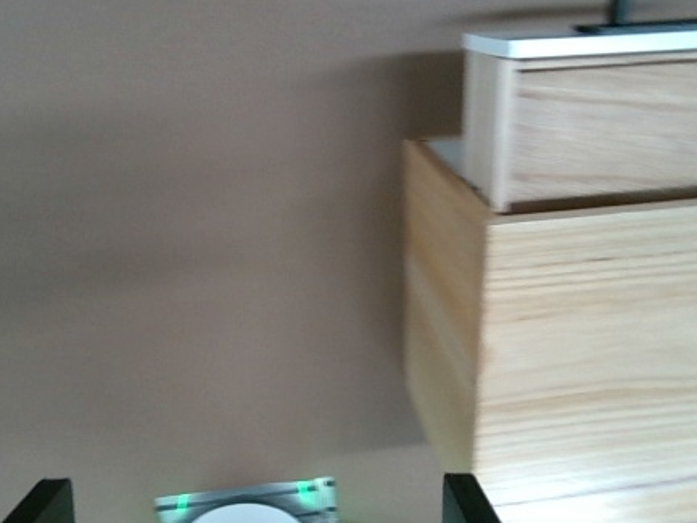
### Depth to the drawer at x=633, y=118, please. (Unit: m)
The estimated depth of the drawer at x=633, y=118 from the camera is 0.392 m.

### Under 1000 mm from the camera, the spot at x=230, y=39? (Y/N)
Y

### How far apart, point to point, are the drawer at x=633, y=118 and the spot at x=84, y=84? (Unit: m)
In the real scene, the drawer at x=633, y=118 and the spot at x=84, y=84 are separated by 0.397 m, point to point.

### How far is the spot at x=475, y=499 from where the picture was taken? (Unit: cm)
The spot at x=475, y=499 appears at a camera distance of 13.6 cm.

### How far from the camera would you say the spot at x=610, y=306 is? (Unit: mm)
Along the camera's viewing axis, the spot at x=610, y=306 is 392 mm out.

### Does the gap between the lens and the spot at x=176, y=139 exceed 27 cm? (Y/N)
Y

